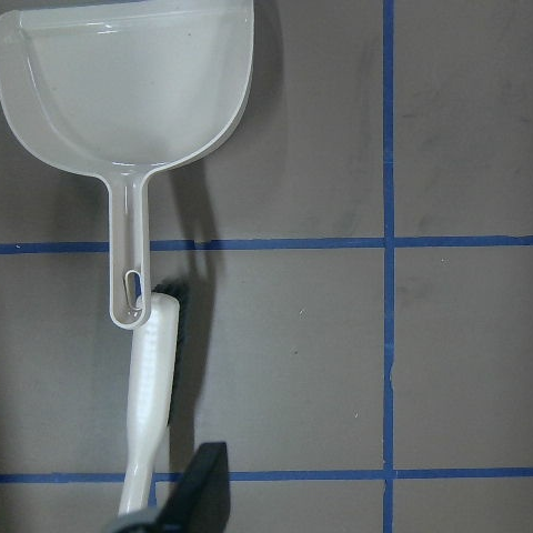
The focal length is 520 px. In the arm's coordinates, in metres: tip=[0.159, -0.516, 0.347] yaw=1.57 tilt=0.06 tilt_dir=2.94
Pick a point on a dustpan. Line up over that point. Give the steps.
Dustpan: at (119, 93)
Going straight down, the gripper lands at: (357, 310)
Gap right in the image ~ -0.217 m
Gap up in the image ~ 0.211 m
Image right, in the arm's axes = (cos(yaw), sin(yaw)) = (cos(1.57), sin(1.57)) = (0.001, 1.000)
Image up, in the arm's axes = (-sin(yaw), cos(yaw)) = (-1.000, 0.001)
Move = gap right * image right + gap up * image up = -0.217 * (0.001, 1.000) + 0.211 * (-1.000, 0.001) = (-0.211, -0.217) m
New position = tip + move = (0.159, -0.516) + (-0.211, -0.217) = (-0.052, -0.733) m
Length of the move = sqrt((-0.211)**2 + (-0.217)**2) = 0.303 m
Lined up before moving (within 0.02 m)? 0.303 >= 0.02, so no
